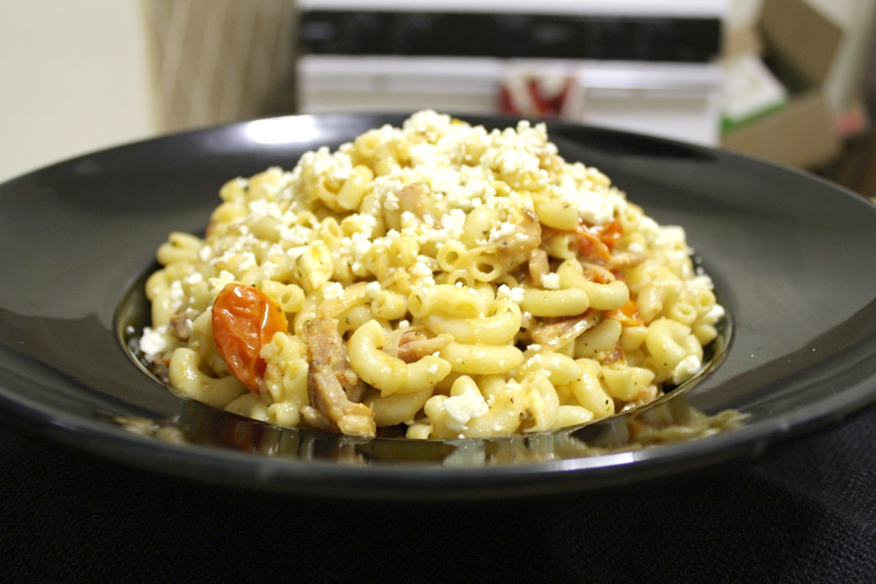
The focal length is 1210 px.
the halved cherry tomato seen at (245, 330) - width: 2 centimetres
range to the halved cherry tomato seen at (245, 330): 31 centimetres
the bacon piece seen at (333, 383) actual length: 3 centimetres
